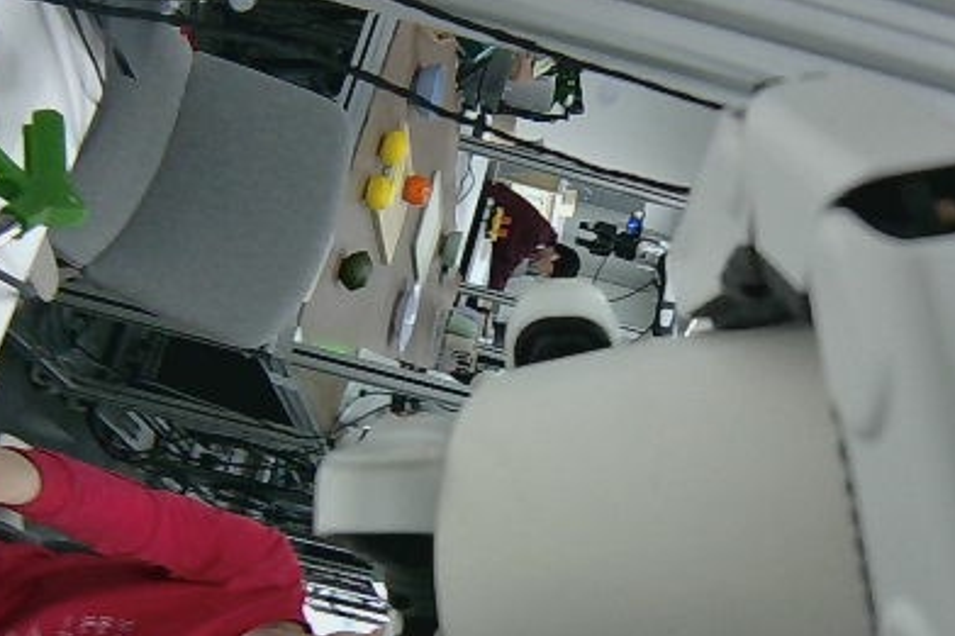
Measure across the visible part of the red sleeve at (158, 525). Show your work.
Actual size ≈ 7.2 cm
Endpoints: (147, 560), (170, 493)
Size in pixels = √((170 - 147)² + (560 - 493)²) = 71 px
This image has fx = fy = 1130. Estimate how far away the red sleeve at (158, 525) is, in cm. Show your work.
Distance = focal length × actual size / size in pixels = 1130 × 7.2 / 71 = 114.6 cm
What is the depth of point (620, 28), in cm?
47.9
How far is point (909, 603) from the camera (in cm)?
7.8
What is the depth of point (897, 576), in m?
0.079
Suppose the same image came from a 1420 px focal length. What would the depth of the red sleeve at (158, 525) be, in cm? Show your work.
Distance = focal length × actual size / size in pixels = 1420 × 7.2 / 71 = 144.0 cm
